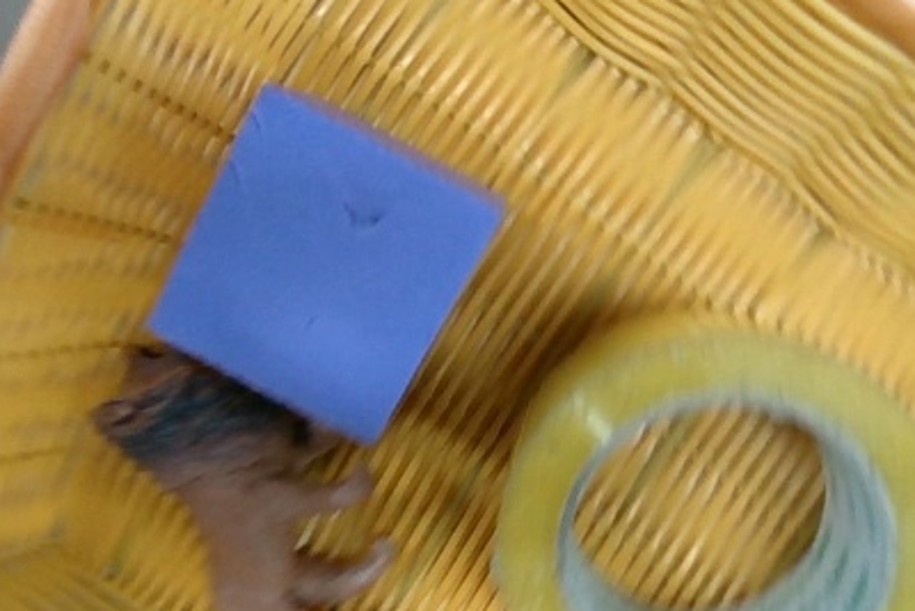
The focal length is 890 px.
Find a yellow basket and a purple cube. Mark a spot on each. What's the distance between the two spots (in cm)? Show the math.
Yellow basket: at (723, 115), depth ≈ 22.8 cm
Purple cube: at (332, 250), depth ≈ 19.4 cm
Offset across the image ≈ 10.3 cm
Depth offset = 22.8 − 19.4 = 3.4 cm
Total distance = √(offset across the image² + depth offset²) = √(10.3² + 3.4²) = 10.8 cm
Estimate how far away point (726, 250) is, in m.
0.247
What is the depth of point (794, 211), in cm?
24.4
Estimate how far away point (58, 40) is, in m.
0.187
